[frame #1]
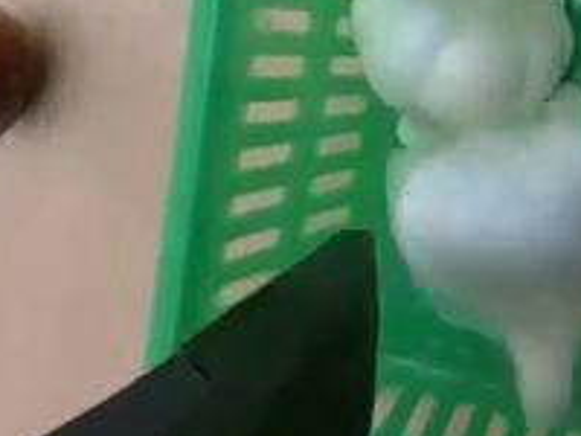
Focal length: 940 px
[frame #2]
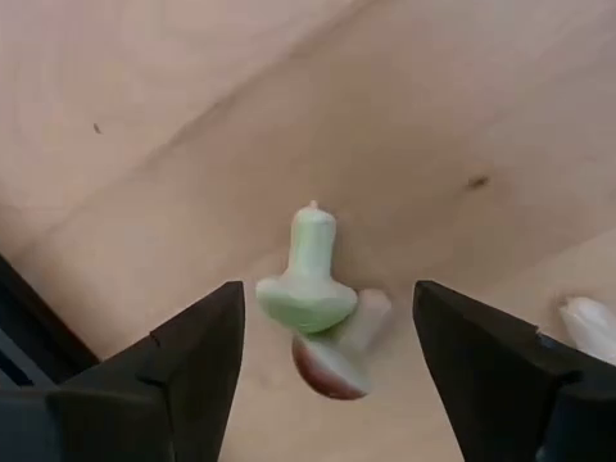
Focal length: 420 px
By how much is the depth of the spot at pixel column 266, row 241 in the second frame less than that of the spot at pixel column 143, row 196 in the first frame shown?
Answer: 67mm.
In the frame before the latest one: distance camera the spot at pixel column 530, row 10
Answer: 141mm.
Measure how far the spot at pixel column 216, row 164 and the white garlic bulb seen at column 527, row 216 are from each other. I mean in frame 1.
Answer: 47mm.
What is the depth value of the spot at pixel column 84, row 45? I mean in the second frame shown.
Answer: 119mm.
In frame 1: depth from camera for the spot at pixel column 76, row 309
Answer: 214mm.
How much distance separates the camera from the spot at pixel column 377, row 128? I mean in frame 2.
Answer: 121mm.
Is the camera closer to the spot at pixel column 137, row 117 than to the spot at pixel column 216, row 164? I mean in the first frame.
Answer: No.
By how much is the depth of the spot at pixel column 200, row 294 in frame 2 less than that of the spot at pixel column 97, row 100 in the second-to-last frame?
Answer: 58mm.
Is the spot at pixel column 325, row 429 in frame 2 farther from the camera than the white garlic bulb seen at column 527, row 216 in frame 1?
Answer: Yes.
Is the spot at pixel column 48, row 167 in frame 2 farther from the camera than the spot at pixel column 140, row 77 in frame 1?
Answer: No.
